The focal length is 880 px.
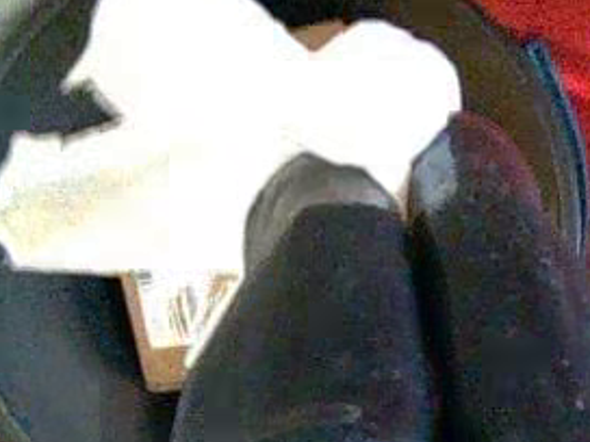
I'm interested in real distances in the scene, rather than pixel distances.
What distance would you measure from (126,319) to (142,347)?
2.9 cm

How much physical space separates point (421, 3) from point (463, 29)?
0.076ft

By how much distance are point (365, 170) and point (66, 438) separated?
0.40 meters

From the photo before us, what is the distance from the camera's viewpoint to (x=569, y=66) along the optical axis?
375 mm

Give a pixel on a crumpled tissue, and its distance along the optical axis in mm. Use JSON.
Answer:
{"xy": [204, 109], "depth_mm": 95}

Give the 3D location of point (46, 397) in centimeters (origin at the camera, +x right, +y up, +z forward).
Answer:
(-12.5, -9.0, 44.7)

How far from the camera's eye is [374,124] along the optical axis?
81 millimetres

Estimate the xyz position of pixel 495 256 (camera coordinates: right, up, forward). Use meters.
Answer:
(0.015, -0.003, 0.064)

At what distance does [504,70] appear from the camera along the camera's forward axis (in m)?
0.39

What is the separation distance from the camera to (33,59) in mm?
419

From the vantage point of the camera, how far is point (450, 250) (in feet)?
0.22

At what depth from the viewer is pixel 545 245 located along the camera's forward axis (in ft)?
0.22

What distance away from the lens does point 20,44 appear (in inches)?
16.16

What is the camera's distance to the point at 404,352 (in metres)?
0.06
